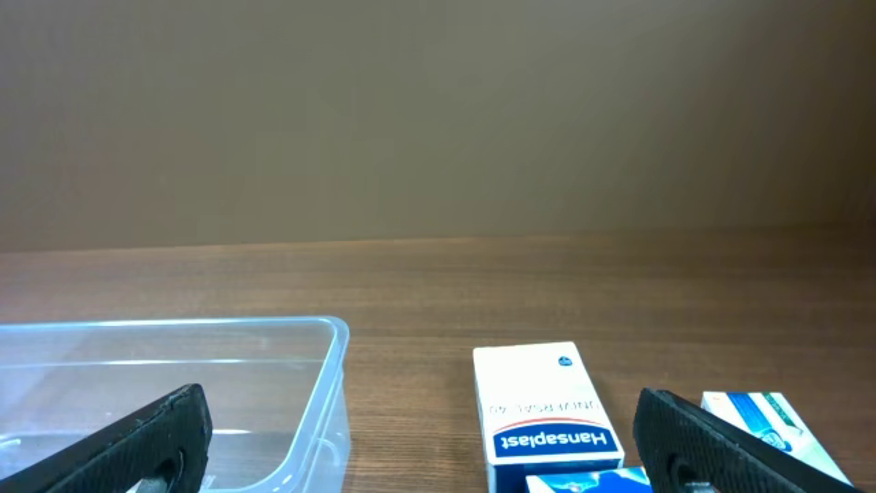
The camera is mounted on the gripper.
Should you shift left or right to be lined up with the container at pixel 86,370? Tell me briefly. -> Easy: left.
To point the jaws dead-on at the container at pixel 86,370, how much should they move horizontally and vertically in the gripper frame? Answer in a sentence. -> The alignment correction needed for the container at pixel 86,370 in the tool frame is 25.2 cm to the left and 14.4 cm down.
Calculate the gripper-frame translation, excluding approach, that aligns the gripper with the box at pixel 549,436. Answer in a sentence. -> Shift 7.0 cm to the right and 14.9 cm down.
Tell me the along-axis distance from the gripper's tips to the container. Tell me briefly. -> Something like 17.8 cm.
